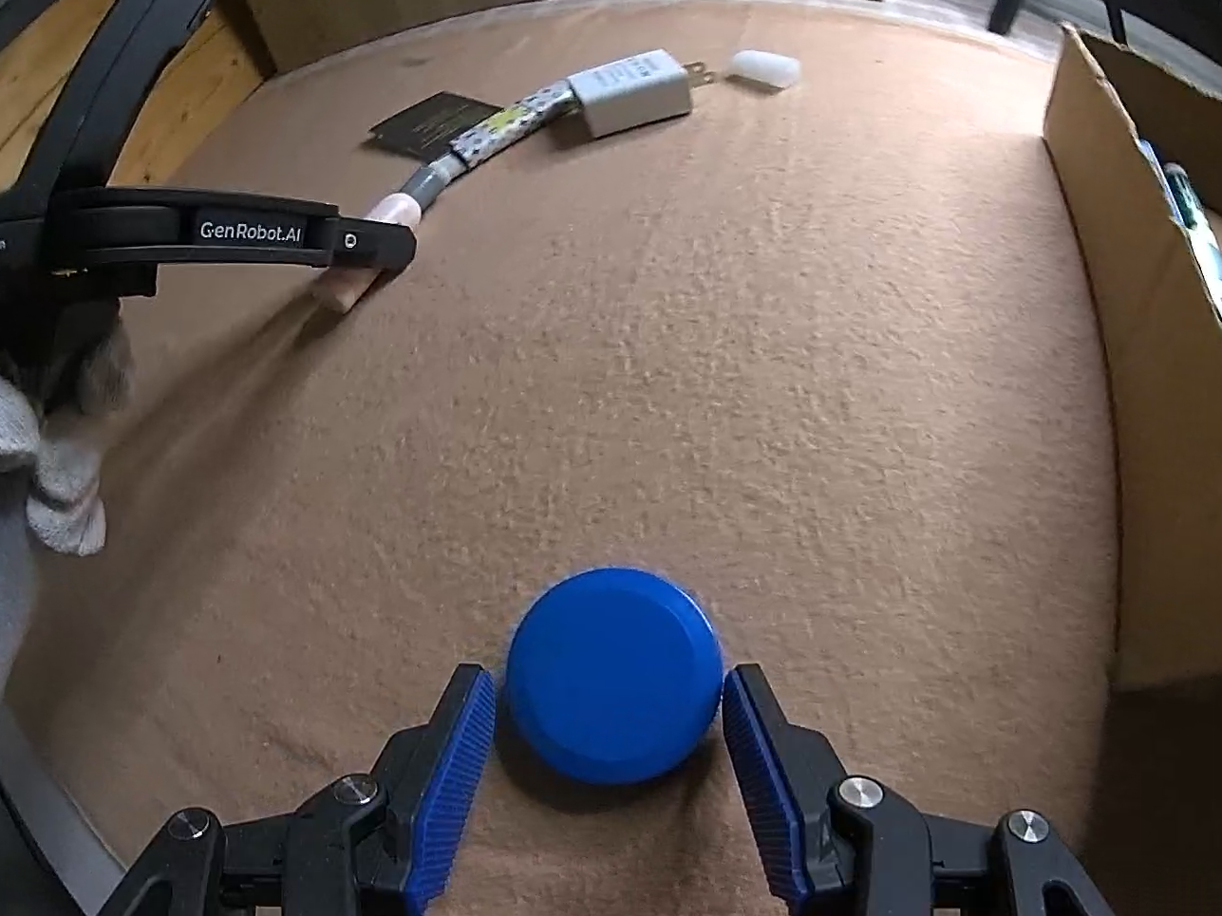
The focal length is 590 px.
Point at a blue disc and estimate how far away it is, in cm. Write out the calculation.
Position in the image: (615, 667)
Opposite edges: (598, 783), (629, 568)
Size in the image = sqrt((629 - 598)^2 + (783 - 568)^2) = 217 px
Actual size: about 4.7 cm
Distance = focal length * actual size / size in the image = 590 * 4.7 / 217 = 12.8 cm
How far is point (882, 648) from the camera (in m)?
0.126
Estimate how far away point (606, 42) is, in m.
0.248
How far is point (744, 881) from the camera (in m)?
0.115
